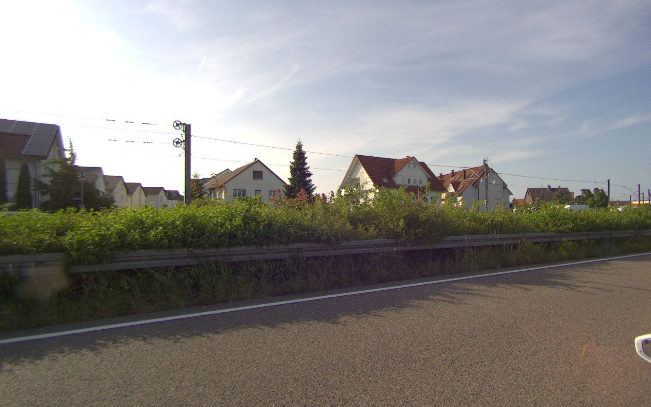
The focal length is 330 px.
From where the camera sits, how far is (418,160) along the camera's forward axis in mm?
62934

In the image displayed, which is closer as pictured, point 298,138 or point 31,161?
point 31,161

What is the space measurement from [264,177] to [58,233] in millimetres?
46907

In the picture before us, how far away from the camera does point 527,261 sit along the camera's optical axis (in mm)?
9347

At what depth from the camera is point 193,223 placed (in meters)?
5.61

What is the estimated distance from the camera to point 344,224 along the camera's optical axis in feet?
25.5

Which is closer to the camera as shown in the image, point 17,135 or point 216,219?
point 216,219

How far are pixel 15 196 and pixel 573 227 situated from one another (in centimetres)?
4183

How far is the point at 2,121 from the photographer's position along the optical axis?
32935 millimetres

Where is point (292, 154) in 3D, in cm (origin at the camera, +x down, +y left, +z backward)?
(-626, 452, -4246)

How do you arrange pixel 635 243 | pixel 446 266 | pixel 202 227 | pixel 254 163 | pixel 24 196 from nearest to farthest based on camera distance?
1. pixel 202 227
2. pixel 446 266
3. pixel 635 243
4. pixel 24 196
5. pixel 254 163

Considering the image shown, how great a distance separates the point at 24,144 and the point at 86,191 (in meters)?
8.11

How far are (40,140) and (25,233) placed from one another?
3718 cm

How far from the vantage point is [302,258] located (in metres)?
6.69

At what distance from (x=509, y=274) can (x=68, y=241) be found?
8276 mm

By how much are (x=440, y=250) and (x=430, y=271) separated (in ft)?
4.06

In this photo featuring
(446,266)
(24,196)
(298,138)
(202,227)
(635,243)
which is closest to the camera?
(202,227)

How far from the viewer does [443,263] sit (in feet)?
26.7

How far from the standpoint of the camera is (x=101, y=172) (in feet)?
224

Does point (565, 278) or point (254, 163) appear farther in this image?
point (254, 163)

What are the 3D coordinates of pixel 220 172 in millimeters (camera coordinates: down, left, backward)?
(-6524, 21814, -67609)

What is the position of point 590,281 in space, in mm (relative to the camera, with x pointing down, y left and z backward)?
(1496, -5425, -6893)

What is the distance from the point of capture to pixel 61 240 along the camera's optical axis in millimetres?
4791
